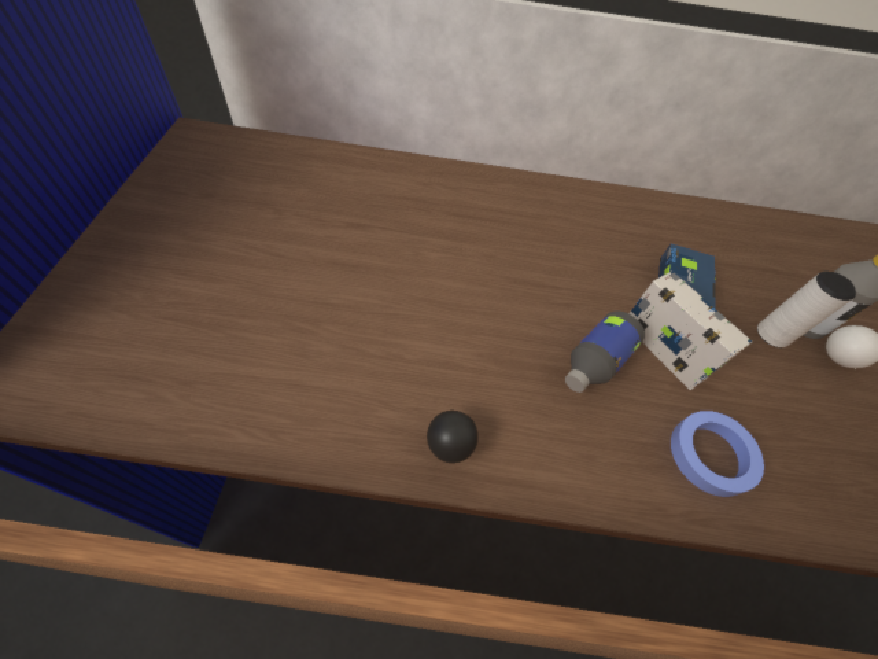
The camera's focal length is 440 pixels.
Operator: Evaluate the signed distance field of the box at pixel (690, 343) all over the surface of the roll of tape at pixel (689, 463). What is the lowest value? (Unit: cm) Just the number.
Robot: 4.3
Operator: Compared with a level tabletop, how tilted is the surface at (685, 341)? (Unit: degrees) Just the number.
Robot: 90
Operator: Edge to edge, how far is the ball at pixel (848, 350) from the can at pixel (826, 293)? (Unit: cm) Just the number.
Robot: 4.2
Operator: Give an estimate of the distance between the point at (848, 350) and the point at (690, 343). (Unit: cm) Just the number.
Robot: 27.1
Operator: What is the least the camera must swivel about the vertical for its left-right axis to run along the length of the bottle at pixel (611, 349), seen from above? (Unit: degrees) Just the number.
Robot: 46
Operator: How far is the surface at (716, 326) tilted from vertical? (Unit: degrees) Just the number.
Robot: 89
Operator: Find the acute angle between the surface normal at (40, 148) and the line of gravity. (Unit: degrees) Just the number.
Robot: 90
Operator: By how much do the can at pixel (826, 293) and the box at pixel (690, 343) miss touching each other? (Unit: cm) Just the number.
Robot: 14.0
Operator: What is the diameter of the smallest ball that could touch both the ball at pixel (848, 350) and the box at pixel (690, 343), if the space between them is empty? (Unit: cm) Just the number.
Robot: 20.9
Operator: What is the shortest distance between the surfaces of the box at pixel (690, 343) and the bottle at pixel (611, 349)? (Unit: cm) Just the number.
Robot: 2.9
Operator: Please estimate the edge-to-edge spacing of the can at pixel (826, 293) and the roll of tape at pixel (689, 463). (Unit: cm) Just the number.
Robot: 19.3
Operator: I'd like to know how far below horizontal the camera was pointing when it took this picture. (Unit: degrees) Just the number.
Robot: 56
